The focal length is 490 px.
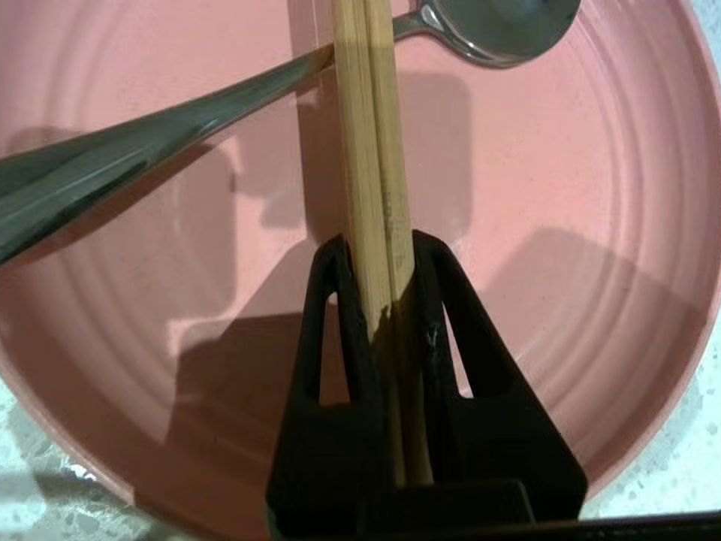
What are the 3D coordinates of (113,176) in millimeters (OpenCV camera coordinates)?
(-56, -21, 109)

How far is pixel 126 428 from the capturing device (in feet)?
0.366

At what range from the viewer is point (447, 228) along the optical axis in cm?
14.5

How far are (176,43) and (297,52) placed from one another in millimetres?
32

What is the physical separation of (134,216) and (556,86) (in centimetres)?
12.9

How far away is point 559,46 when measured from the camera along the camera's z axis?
0.152 m

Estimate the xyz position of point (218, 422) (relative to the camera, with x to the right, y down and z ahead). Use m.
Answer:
(-0.037, 0.039, 0.125)

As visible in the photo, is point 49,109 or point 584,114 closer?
point 49,109

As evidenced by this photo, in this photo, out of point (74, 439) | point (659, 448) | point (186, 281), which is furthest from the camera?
point (659, 448)

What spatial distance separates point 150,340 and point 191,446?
2.9 centimetres

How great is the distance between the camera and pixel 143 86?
12.6cm

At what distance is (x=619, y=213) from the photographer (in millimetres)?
149

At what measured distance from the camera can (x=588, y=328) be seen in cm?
14.3

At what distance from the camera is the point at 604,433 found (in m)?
0.129

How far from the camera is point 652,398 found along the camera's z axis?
0.130 metres

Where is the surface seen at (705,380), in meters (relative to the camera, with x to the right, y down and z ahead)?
(0.120, 0.038, 0.168)

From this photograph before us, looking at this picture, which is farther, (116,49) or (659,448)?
(659,448)

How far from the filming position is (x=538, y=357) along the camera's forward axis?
0.142m

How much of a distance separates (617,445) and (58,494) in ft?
0.476

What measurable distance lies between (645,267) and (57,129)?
0.163 meters

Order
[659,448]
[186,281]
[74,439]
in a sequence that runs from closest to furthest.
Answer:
1. [74,439]
2. [186,281]
3. [659,448]

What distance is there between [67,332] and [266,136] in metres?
0.071

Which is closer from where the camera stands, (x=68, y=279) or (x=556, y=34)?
(x=68, y=279)
